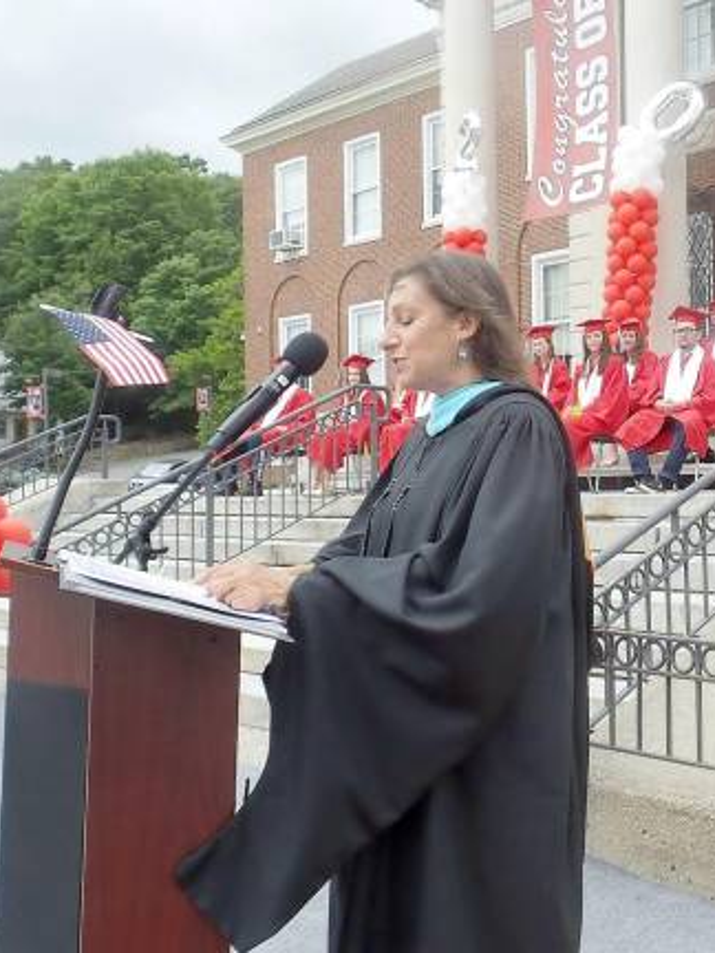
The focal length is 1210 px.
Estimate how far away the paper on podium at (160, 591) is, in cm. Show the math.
Edge pixels: (58, 567), (285, 623)
Physical size ≈ 38.4 cm
Size in pixels = √((285 - 58)² + (623 - 567)²) = 234 px
Distance = focal length · physical size / size in pixels = 1210 · 38.4 / 234 = 198.6 cm
